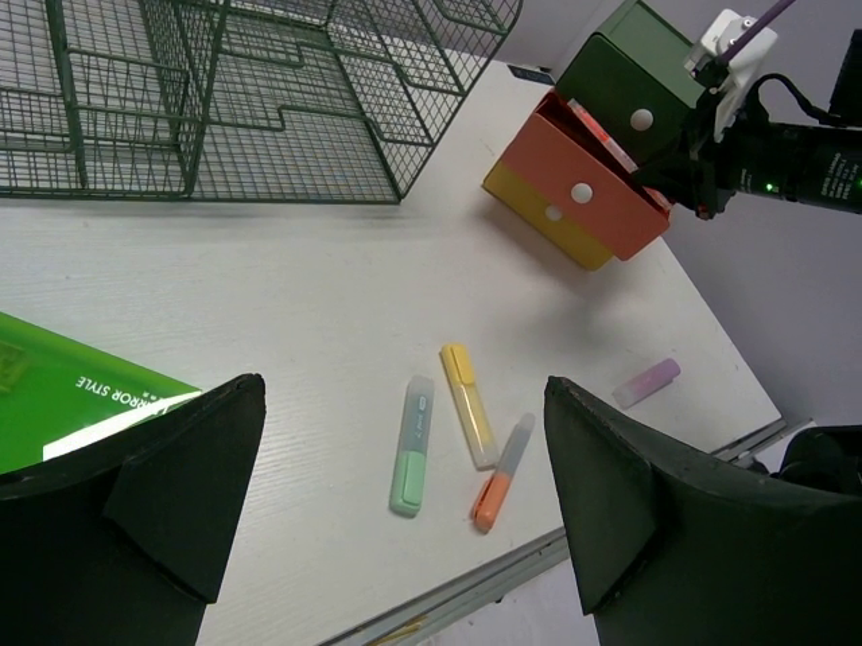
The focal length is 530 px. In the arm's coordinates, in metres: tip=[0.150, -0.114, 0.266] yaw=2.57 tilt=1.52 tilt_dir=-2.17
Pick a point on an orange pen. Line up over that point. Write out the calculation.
Orange pen: pixel (494, 490)
Where the gripper would land: (225, 564)
Offset right in the picture ≈ 0.196 m
Offset up in the picture ≈ 0.073 m
Picture right, in the arm's axes = (cos(yaw), sin(yaw)) = (cos(2.57), sin(2.57)) = (-0.841, 0.541)
Picture up, in the arm's axes = (-sin(yaw), cos(yaw)) = (-0.541, -0.841)
Move = offset right · picture right + offset up · picture up = 0.196 · (-0.841, 0.541) + 0.073 · (-0.541, -0.841) = (-0.204, 0.045) m
Goal = tip + move = (0.150, -0.114) + (-0.204, 0.045) = (-0.054, -0.069) m
Length of the move = √((-0.204)² + 0.045²) = 0.209 m
Lined up before the move (within 0.02 m)? 0.209 ≥ 0.02, so no
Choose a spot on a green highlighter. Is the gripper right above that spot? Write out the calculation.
Green highlighter: pixel (406, 497)
Where the gripper would land: (225, 564)
Offset right in the picture ≈ 0.119 m
Offset up in the picture ≈ 0.057 m
Picture right, in the arm's axes = (cos(yaw), sin(yaw)) = (cos(2.57), sin(2.57)) = (-0.841, 0.541)
Picture up, in the arm's axes = (-sin(yaw), cos(yaw)) = (-0.541, -0.841)
Move = offset right · picture right + offset up · picture up = 0.119 · (-0.841, 0.541) + 0.057 · (-0.541, -0.841) = (-0.131, 0.016) m
Goal = tip + move = (0.150, -0.114) + (-0.131, 0.016) = (0.019, -0.098) m
Length of the move = √((-0.131)² + 0.016²) = 0.132 m
Lined up (within 0.02 m)? 0.132 ≥ 0.02, so no
